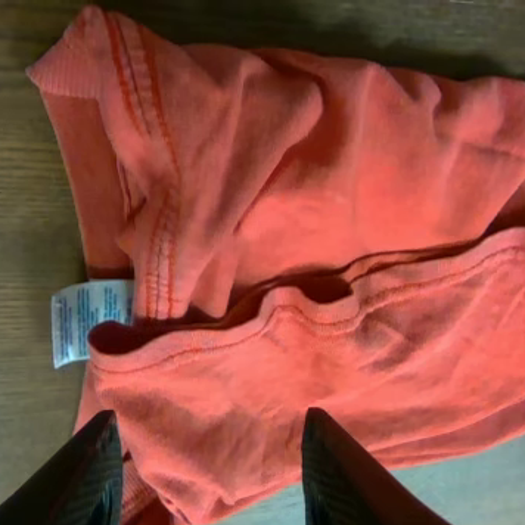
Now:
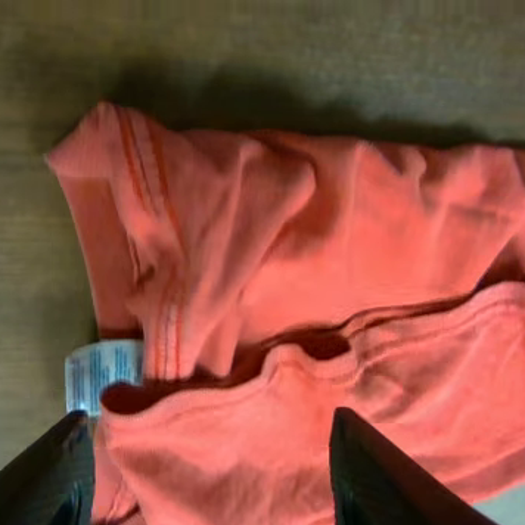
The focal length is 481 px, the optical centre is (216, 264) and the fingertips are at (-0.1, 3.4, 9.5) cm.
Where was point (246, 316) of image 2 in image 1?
[244, 251]
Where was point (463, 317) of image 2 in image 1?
[470, 264]
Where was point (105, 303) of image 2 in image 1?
[94, 238]
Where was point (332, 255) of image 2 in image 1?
[337, 188]
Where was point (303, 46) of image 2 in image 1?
out of view
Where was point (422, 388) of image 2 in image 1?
[423, 337]
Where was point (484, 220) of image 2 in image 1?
[497, 160]
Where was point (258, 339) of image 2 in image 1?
[256, 280]
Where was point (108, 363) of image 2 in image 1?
[97, 304]
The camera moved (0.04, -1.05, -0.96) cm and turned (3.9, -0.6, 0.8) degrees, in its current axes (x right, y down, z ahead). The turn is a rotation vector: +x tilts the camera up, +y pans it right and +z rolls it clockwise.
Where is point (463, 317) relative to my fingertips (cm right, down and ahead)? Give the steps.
Match in image 1: (470, 264)
Lens distortion: small
With the camera's turn undone = (470, 264) rotated by (-3.9, 0.6, -0.8) degrees = (477, 293)
Shift in y = 293 - 317 = -24 px
Pixels from centre = 293 - 264 = 29 px
Depth = (focal length * move down - pixels from centre * move ahead) / shift = (481 * (-1.05) - 29 * (-0.96)) / (-24) = (-505.05 - (-27.84)) / (-24) = -477.21 / (-24) = 19.9 cm
Right of the camera = (x - centre x) * depth / focal length = (463 - 216) * 19.9 / 481 = 10.2 cm
Down from the camera = (y - centre y) * depth / focal length = (317 - 264) * 19.9 / 481 = 2.2 cm
From the fingertips = (right, down, depth) - fingertips = (10.2, 2.2, 19.9) - (-0.1, 3.4, 9.5) = (10.3, -1.2, 10.4) cm
Between the fingers? no
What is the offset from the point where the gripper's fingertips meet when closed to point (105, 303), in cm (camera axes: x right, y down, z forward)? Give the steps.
Match in image 1: (94, 238)
Lens distortion: small
With the camera's turn undone = (94, 238) rotated by (-3.9, 0.6, -0.8) degrees = (99, 272)
Shift in y = 272 - 303 = -31 px
Pixels from centre = 272 - 264 = 8 px
Depth = (focal length * move down - pixels from centre * move ahead) / shift = (481 * (-1.05) - 8 * (-0.96)) / (-31) = (-505.05 - (-7.68)) / (-31) = -497.37 / (-31) = 16.0 cm
Right of the camera = (x - centre x) * depth / focal length = (105 - 216) * 16.0 / 481 = -3.7 cm
Down from the camera = (y - centre y) * depth / focal length = (303 - 264) * 16.0 / 481 = 1.3 cm
From the fingertips = (right, down, depth) - fingertips = (-3.7, 1.3, 16.0) - (-0.1, 3.4, 9.5) = (-3.6, -2.1, 6.5) cm
Between the fingers? no
